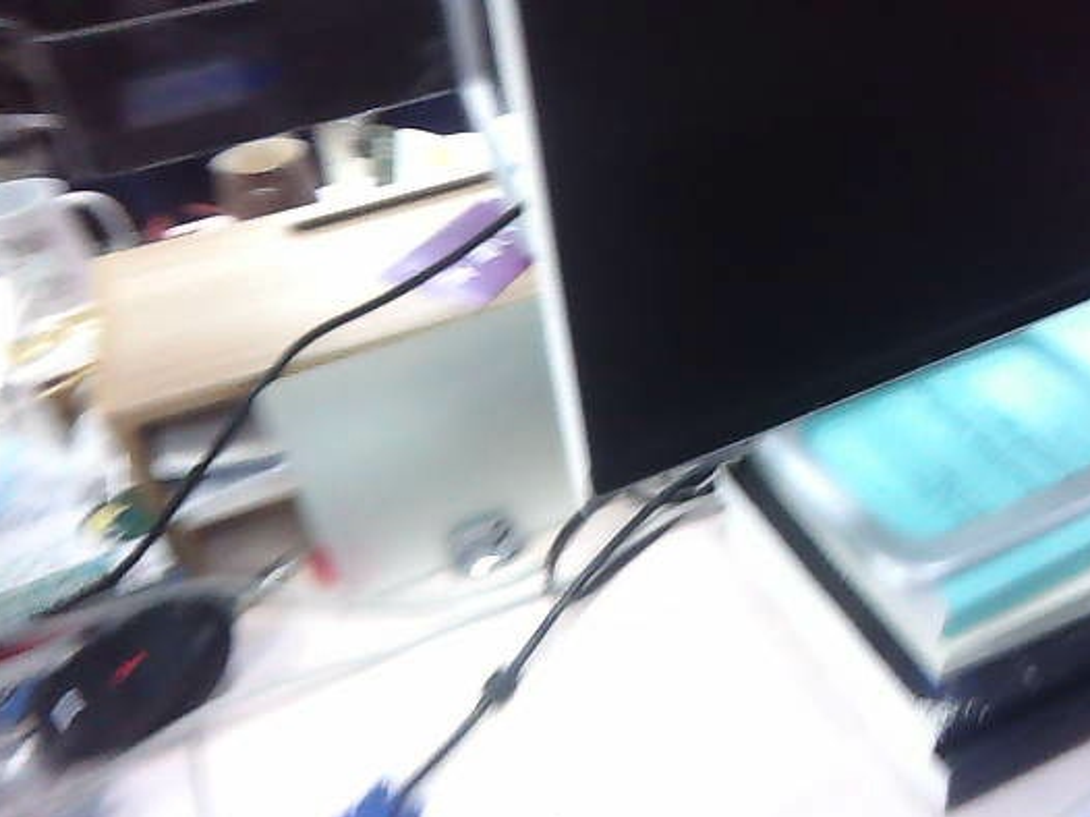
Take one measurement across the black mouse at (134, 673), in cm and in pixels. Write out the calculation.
True size ~ 6.7 cm
Endpoints: (105, 625), (166, 724)
Size in the image = sqrt((166 - 105)**2 + (724 - 625)**2) = 116 px
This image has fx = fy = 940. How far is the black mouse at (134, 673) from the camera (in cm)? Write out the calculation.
Distance = focal length * true size / size in the image = 940 * 6.7 / 116 = 54.3 cm
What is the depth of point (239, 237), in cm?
64.4
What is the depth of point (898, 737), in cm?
46.0
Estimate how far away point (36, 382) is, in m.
0.67
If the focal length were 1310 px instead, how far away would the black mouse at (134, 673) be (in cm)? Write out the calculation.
Distance = focal length * true size / size in the image = 1310 * 6.7 / 116 = 75.7 cm
